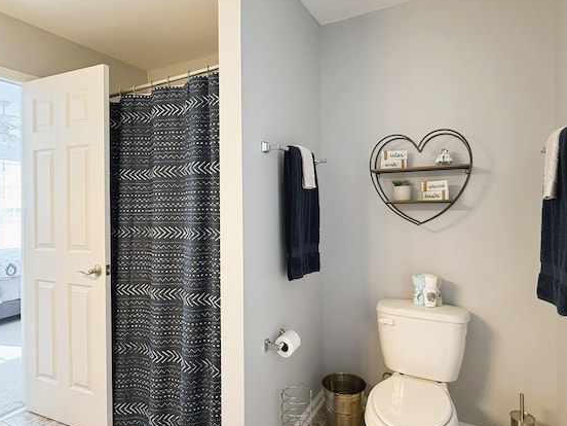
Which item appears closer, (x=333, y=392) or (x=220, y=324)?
(x=220, y=324)

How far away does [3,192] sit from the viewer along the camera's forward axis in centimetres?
573

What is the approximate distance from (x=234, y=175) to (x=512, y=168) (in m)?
1.45

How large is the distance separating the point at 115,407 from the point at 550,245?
7.88 feet

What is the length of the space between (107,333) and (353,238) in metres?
1.56

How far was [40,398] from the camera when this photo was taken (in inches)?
88.0

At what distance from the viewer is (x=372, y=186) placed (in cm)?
217

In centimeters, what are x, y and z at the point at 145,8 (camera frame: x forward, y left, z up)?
(209, 82, 122)

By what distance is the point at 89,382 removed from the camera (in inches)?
81.5

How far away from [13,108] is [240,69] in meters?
4.04

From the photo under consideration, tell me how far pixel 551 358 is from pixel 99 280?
2441 millimetres

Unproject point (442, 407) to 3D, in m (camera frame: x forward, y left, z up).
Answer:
(1.56, -0.70, -0.86)

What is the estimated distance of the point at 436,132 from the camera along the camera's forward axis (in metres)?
1.99

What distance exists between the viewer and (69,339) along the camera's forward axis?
2.13 m

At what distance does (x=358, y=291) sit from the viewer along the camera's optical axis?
2.24 m

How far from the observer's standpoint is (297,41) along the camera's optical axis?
202cm

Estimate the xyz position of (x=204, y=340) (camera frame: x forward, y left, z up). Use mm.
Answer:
(1797, 398, -643)

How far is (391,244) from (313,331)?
0.74 meters

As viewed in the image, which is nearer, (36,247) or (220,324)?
(220,324)

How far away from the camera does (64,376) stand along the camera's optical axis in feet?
7.04
